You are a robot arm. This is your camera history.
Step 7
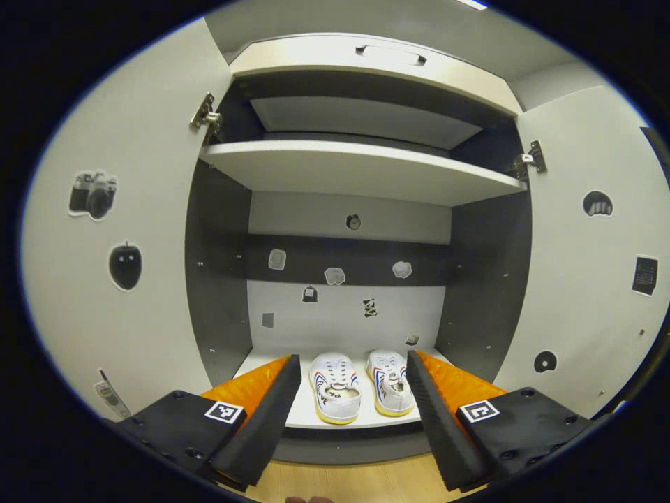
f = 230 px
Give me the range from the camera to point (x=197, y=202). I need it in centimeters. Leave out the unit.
27.0

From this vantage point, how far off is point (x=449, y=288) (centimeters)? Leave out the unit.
50.6

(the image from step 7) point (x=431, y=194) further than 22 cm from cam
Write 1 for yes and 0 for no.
1

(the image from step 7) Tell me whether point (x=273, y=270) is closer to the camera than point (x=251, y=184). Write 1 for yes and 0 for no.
0

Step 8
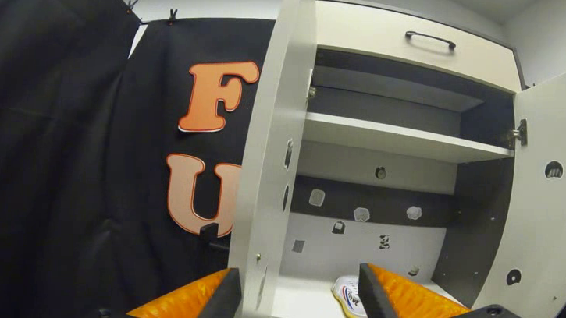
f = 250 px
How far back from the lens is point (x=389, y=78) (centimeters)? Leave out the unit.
53.6

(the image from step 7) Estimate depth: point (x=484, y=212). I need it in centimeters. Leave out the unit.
38.7

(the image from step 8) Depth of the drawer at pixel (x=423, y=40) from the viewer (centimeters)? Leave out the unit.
41.5

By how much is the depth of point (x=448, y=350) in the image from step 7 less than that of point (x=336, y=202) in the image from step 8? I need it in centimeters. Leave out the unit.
22.4

